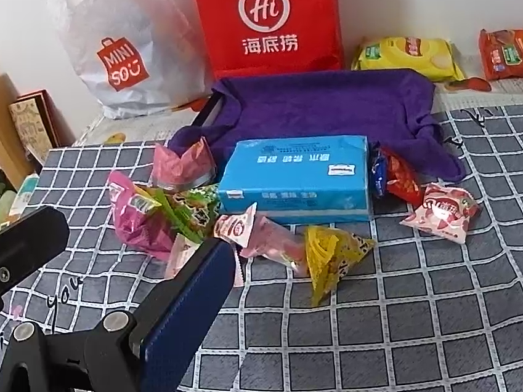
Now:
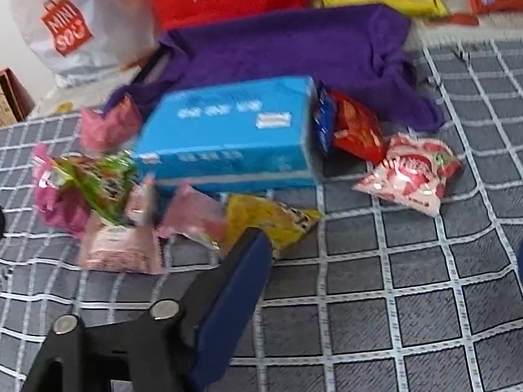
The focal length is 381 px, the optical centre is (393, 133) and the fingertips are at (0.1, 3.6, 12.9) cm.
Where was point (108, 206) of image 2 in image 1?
[198, 231]
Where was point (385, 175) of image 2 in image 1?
[424, 213]
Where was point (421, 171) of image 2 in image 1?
[452, 211]
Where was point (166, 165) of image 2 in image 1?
[248, 200]
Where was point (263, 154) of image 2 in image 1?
[333, 195]
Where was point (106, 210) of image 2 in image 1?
[196, 234]
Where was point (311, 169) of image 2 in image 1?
[368, 208]
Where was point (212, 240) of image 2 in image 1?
[291, 260]
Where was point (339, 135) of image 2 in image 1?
[390, 183]
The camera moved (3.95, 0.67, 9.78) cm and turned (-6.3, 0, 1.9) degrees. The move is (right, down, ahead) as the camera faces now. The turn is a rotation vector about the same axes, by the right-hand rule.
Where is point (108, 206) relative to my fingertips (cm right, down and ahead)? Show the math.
In image 1: (198, 231)
Lens distortion: too large to triangulate
Depth ~ 23.3 cm
Right of the camera ~ -22.5 cm
Down from the camera ~ 5.7 cm
Offset = (right, down, depth) - fingertips = (-22.5, 5.7, 23.3) - (0.1, 3.6, 12.9) = (-22.6, 2.1, 10.4) cm
Between the fingers? no
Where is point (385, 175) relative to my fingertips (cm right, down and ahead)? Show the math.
In image 1: (424, 213)
Lens distortion: small
Corrected for the turn = (424, 213) rotated by (6.3, 0, -1.9) degrees = (425, 169)
Shift in x = 425 - 385 = 40 px
Pixels from centre = 425 - 393 = 32 px
Depth = (focal length * move right - pixels from centre * move ahead) / shift = (381 * 3.95 - 32 * 9.78) / 40 = (1504.95 - 312.96) / 40 = 1191.99 / 40 = 29.8 cm
Right of the camera = (x - centre x) * depth / focal length = (385 - 393) * 29.8 / 381 = -0.6 cm
Down from the camera = (y - centre y) * depth / focal length = (175 - 133) * 29.8 / 381 = 3.3 cm
Offset = (right, down, depth) - fingertips = (-0.6, 3.3, 29.8) - (0.1, 3.6, 12.9) = (-0.7, -0.3, 16.9) cm
Between the fingers? no
